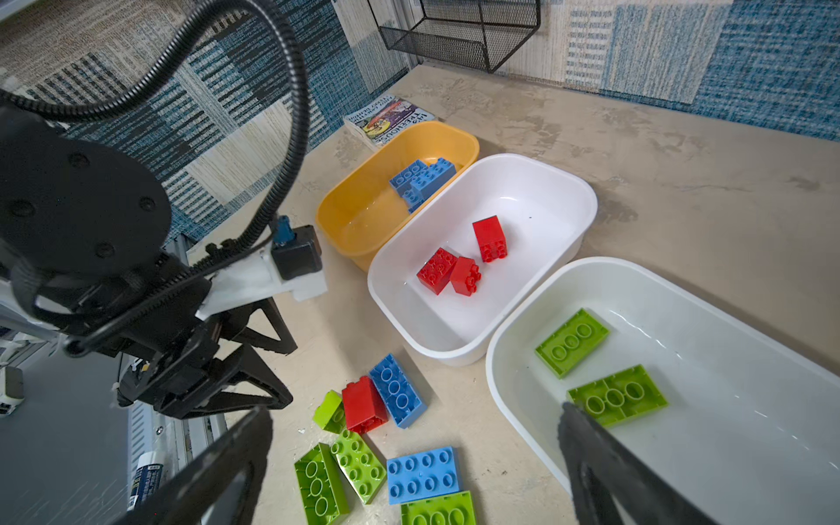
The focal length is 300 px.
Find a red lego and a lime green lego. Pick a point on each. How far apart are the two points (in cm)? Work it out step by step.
Red lego: pixel (435, 272), depth: about 37.0 cm
Lime green lego: pixel (319, 480), depth: about 28.4 cm
Gap in the image plane: about 21.8 cm
Depth gap = 37.0 - 28.4 = 8.6 cm
Distance = sqrt(gap in the image plane^2 + depth gap^2) = sqrt(21.8^2 + 8.6^2) = 23.4 cm
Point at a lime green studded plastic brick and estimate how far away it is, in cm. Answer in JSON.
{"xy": [622, 396], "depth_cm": 23.8}
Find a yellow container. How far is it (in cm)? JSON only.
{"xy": [363, 212], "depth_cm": 50.5}
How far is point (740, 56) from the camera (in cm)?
35.5
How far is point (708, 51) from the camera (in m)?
0.374
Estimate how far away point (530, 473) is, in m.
0.251
